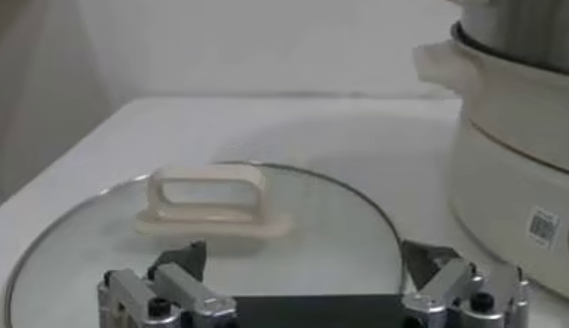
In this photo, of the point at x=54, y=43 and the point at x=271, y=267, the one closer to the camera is the point at x=271, y=267.
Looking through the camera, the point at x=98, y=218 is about 416 mm away.
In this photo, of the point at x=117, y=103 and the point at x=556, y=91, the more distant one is the point at x=117, y=103.
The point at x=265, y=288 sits 335 mm from the camera.
